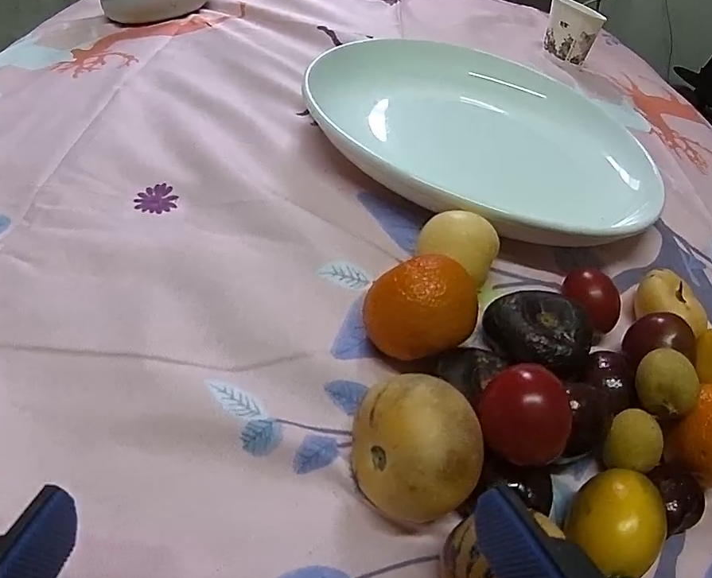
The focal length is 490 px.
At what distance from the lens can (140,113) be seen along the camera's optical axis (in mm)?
318

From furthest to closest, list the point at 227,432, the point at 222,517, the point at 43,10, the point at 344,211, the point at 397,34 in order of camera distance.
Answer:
the point at 43,10, the point at 397,34, the point at 344,211, the point at 227,432, the point at 222,517

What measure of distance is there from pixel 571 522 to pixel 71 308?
8.59 inches

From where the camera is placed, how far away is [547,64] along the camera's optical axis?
515 millimetres

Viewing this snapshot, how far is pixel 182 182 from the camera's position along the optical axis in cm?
26.3

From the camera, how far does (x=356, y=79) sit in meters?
0.346

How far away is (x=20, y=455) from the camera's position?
0.454 feet

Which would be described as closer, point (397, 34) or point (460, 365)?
point (460, 365)

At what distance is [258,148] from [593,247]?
8.36 inches

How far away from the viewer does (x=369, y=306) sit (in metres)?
0.184

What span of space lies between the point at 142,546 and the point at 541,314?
0.175 m

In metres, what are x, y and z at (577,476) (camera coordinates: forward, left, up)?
(0.169, -0.090, -0.069)

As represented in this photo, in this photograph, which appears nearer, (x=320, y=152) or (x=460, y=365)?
(x=460, y=365)

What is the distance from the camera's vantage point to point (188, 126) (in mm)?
307

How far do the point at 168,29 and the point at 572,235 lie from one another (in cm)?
46.4

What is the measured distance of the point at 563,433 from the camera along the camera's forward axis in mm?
140

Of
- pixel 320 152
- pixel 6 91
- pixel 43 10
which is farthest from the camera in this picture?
pixel 43 10

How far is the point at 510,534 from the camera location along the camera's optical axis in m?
0.092

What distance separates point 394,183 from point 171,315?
4.97 inches

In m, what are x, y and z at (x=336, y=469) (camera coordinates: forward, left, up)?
(0.158, 0.005, -0.061)

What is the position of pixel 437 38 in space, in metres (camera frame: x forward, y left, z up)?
(0.514, -0.103, 0.291)

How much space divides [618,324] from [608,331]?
0.023 meters

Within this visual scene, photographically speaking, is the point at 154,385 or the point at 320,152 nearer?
the point at 154,385
